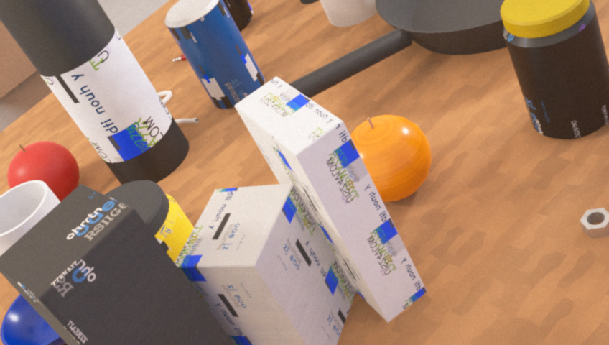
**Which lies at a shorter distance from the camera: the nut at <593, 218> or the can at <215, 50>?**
nut

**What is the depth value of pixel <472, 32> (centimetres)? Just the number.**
78.0

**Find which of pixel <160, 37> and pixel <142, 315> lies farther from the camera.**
pixel <160, 37>

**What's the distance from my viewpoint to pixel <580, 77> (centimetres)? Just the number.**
62.9

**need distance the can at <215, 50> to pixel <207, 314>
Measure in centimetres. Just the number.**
40.1

